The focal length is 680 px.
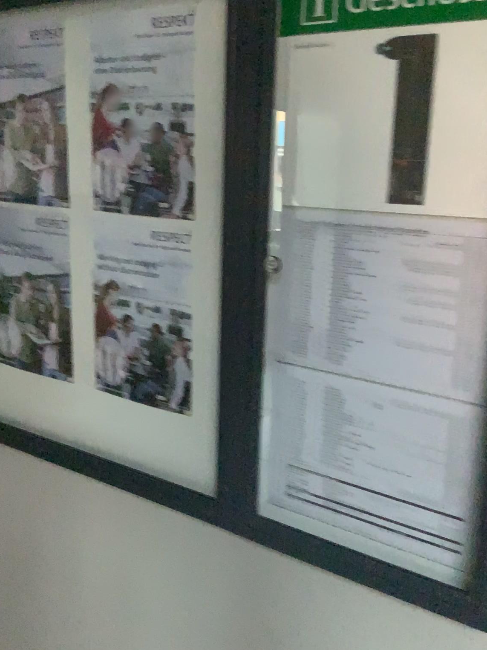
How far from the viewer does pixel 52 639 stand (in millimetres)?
1960

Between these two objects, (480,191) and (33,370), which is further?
(33,370)

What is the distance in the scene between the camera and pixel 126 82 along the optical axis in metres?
1.45

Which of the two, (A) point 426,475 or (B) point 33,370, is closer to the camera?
(A) point 426,475

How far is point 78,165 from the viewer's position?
5.16 ft

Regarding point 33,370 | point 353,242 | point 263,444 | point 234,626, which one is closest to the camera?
point 353,242

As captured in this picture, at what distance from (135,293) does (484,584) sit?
904 millimetres

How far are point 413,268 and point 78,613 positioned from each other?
52.9 inches

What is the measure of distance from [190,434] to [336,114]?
76 centimetres

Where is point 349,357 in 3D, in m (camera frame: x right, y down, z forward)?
(0.20, 0.06, 1.26)

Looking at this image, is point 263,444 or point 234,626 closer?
point 263,444

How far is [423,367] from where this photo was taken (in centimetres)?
118

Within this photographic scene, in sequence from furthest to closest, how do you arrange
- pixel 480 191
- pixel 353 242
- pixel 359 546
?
pixel 359 546 > pixel 353 242 > pixel 480 191

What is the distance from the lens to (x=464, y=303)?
3.65 feet

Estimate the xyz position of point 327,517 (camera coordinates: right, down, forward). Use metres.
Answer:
(0.16, 0.38, 1.35)

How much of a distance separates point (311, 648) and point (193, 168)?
1.02 m

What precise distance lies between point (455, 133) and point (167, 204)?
2.05 ft

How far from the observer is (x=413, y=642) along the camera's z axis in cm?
129

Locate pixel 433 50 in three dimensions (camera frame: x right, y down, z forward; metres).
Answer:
(0.30, -0.44, 1.07)

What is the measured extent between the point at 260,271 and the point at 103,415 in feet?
2.06

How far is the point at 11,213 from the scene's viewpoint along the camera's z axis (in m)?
1.74

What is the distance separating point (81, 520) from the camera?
1804 mm

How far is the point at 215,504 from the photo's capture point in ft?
4.79
